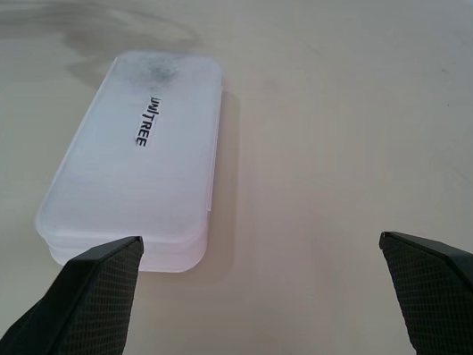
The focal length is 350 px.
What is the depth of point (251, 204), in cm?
21.0
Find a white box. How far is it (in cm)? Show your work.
Position in the image: (136, 173)
Opposite edges: (66, 154), (213, 168)
Size in pixels = √((213 - 66)² + (168 - 154)²) = 148 px
True size ≈ 7.5 cm
Distance from the camera = focal length · true size / size in pixels = 350 · 7.5 / 148 = 17.7 cm
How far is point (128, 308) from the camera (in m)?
0.09
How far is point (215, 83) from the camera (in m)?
0.23
